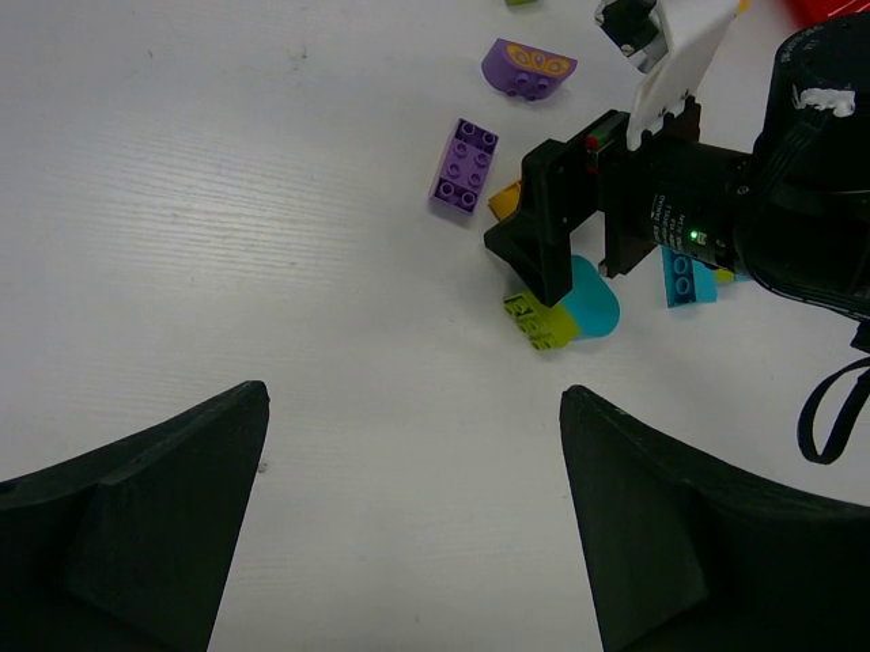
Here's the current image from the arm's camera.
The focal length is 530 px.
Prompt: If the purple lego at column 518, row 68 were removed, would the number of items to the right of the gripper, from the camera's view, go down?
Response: yes

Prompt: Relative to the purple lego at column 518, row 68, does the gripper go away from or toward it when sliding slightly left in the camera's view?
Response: away from

